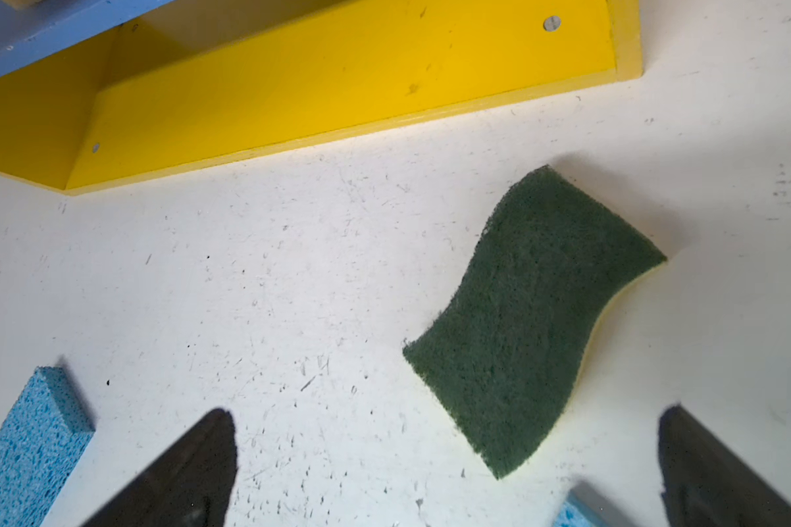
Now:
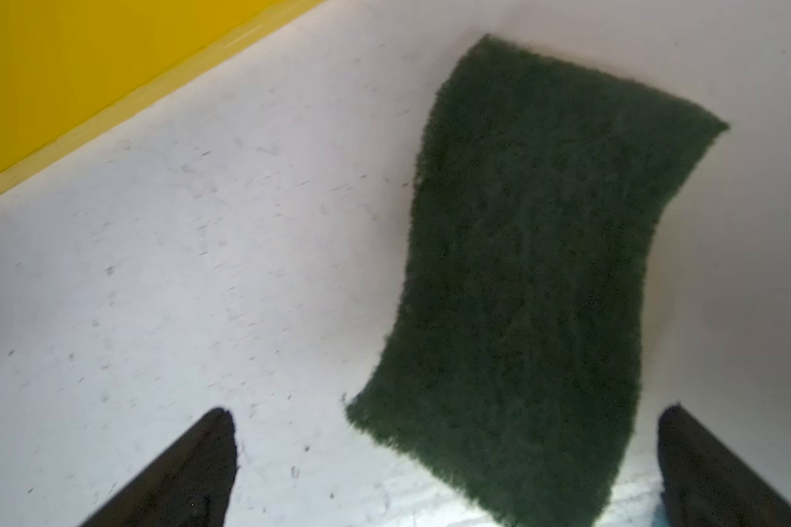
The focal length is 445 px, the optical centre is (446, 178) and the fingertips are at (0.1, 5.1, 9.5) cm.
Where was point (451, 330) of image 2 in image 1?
[476, 321]
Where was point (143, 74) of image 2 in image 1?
[347, 122]
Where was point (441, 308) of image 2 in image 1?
[475, 306]
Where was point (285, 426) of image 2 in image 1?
[357, 358]
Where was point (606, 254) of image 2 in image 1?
[575, 306]
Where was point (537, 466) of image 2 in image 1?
[502, 417]
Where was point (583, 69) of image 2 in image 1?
[594, 201]
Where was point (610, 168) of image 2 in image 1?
[591, 259]
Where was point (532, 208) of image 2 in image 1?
[542, 267]
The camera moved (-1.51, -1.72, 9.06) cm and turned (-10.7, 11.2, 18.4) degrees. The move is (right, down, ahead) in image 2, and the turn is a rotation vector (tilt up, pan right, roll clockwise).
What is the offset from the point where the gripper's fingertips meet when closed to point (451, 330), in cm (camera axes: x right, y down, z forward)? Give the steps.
Same point in image 1: (476, 321)
Lens distortion: small
Without the rotation = (476, 321) rotated by (10.7, -11.2, -18.4) degrees = (419, 232)
Disparity in y = 232 - 330 = -98 px
Pixels from centre = 232 - 178 = 54 px
Depth = (focal length * move down - pixels from centre * move ahead) / disparity = (445 * (-1.72) - 54 * 9.06) / (-98) = (-765.4 - 489.24) / (-98) = -1254.64 / (-98) = 12.8 cm
Right of the camera ~ 0.1 cm
Down from the camera ~ 4.1 cm
From the fingertips = (right, down, depth) - fingertips = (0.1, 4.1, 12.8) - (0.1, 5.1, 9.5) = (0.0, -1.0, 3.3) cm
Would closing now pinch that exact spot? no
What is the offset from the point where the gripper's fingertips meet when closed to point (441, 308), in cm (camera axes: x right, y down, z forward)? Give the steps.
Same point in image 1: (475, 306)
Lens distortion: small
Without the rotation = (475, 306) rotated by (10.7, -11.2, -18.4) degrees = (414, 219)
Disparity in y = 219 - 308 = -89 px
Pixels from centre = 219 - 178 = 41 px
Depth = (focal length * move down - pixels from centre * move ahead) / disparity = (445 * (-1.72) - 41 * 9.06) / (-89) = (-765.4 - 371.46) / (-89) = -1136.86 / (-89) = 12.8 cm
Right of the camera ~ -0.1 cm
Down from the camera ~ 3.5 cm
From the fingertips = (right, down, depth) - fingertips = (-0.1, 3.5, 12.8) - (0.1, 5.1, 9.5) = (-0.2, -1.6, 3.3) cm
Would closing now pinch that exact spot? no
